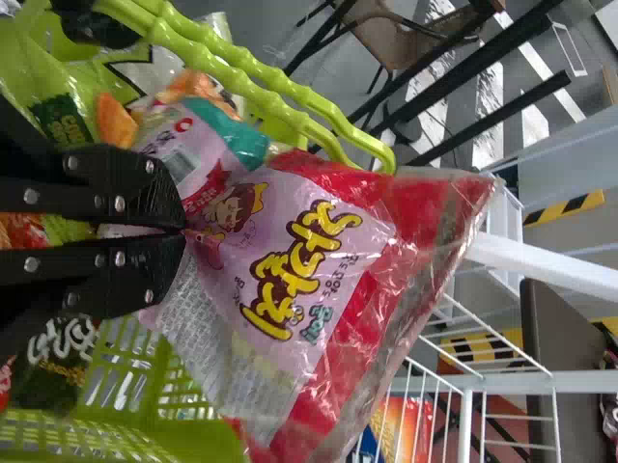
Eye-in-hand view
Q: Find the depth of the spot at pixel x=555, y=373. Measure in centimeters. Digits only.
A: 37.5
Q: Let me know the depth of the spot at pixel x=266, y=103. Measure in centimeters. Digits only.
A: 19.0
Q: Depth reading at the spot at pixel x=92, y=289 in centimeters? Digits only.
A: 11.8
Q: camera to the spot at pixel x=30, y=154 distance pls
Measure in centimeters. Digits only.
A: 10.1
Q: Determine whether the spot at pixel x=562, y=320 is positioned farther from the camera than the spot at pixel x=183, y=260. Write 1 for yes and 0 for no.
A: 1
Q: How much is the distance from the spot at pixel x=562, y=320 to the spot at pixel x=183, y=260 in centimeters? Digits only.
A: 123.7
